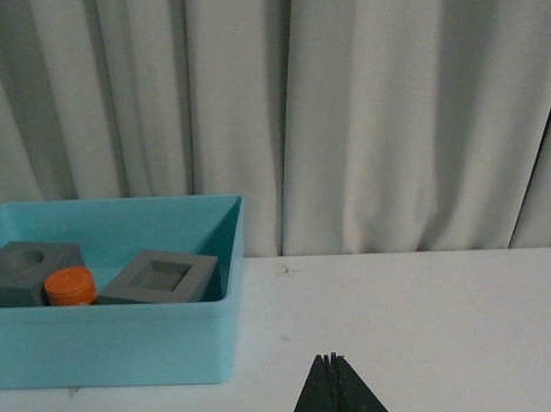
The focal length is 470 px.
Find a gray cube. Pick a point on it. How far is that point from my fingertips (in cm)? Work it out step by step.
Where the fingertips would meet: at (309, 366), depth ≈ 10.0 cm
Gray cube: at (159, 276), depth ≈ 48.6 cm
Forward = object depth − fingertip depth = 48.6 − 10.0 = 38.6 cm
Right of the fingertips ≈ -12.6 cm
Down from the fingertips ≈ -0.7 cm
Total distance = √(forward² + right² + down²) = √(38.6² + (-12.6)² + (-0.7)²) = 40.6 cm
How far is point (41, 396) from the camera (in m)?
0.45
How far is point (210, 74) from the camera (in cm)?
51.4
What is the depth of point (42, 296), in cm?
47.1
